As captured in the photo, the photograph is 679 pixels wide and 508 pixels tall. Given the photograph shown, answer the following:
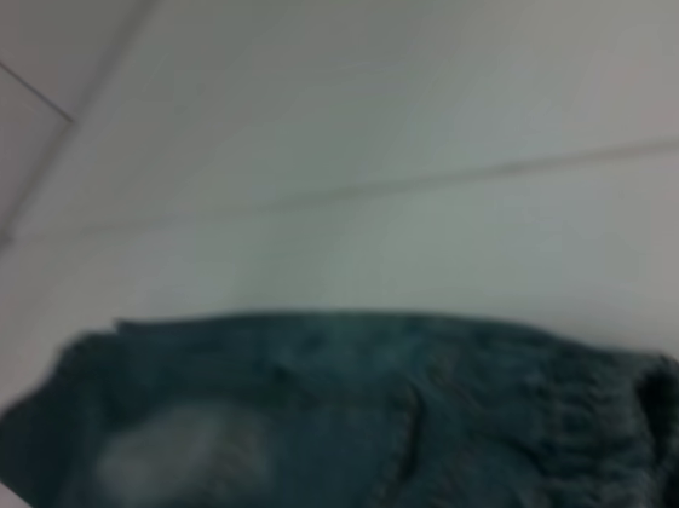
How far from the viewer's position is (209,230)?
2.228 ft

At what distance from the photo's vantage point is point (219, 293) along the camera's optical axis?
610 mm

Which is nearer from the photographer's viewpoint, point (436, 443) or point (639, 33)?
point (436, 443)

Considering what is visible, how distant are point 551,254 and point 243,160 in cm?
37.3

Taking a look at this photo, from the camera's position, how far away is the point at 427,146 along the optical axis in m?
0.549

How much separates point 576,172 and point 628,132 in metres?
0.037

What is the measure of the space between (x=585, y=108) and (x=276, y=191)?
0.277m

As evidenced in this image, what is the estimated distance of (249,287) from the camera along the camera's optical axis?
1.927ft

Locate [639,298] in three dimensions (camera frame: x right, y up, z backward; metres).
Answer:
(0.152, -0.022, -0.374)

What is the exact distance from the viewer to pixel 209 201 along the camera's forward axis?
0.710 metres

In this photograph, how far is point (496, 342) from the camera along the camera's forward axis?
375 millimetres

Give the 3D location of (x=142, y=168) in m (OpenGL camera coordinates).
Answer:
(-0.228, 0.099, -0.849)

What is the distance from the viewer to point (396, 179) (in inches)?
21.66

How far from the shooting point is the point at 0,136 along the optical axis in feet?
3.084

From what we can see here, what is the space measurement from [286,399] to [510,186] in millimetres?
196

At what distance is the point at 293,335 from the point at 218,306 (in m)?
0.145

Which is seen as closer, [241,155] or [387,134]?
[387,134]

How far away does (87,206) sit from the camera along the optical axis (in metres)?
0.882

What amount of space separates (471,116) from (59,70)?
679 mm

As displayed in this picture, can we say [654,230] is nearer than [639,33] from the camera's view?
Yes

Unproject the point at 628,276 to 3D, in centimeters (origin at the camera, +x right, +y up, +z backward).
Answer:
(15.0, -1.2, -38.4)

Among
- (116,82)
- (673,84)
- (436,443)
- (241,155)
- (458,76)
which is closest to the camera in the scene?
(436,443)

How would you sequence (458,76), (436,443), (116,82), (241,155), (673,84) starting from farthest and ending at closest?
(116,82), (241,155), (458,76), (673,84), (436,443)
